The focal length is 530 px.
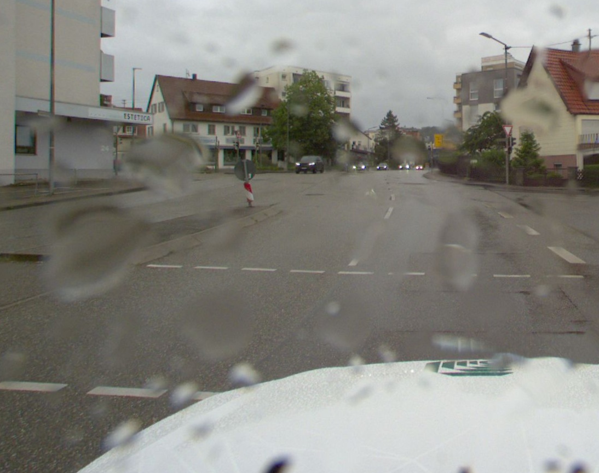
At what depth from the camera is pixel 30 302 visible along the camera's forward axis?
6.84 metres

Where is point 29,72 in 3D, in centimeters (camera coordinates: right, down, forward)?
(-1318, -855, 3171)

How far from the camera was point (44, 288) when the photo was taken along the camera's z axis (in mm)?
7466

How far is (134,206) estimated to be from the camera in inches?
741

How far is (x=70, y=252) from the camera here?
9136 millimetres

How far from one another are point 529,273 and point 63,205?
16.6 metres

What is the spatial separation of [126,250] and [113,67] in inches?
1189

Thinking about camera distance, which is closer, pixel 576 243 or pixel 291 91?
pixel 576 243

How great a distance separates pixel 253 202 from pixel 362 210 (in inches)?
118

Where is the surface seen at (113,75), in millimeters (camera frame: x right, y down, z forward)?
(-10762, -9863, 36092)

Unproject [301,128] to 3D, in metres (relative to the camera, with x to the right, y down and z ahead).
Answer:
(0.56, -14.12, 72.45)

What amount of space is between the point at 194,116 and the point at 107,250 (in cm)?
7056

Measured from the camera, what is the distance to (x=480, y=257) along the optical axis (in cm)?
790

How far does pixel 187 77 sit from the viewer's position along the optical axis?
8142 centimetres

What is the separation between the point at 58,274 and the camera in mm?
8171

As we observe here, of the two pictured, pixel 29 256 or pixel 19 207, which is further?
pixel 19 207

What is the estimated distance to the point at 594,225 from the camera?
1091cm

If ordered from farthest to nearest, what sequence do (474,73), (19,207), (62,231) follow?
1. (474,73)
2. (19,207)
3. (62,231)

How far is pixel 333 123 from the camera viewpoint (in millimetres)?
76380

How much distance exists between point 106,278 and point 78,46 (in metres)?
30.1

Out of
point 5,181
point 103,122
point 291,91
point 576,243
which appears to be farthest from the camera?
point 291,91

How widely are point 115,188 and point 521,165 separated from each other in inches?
812

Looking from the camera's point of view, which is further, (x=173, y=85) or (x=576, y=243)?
(x=173, y=85)
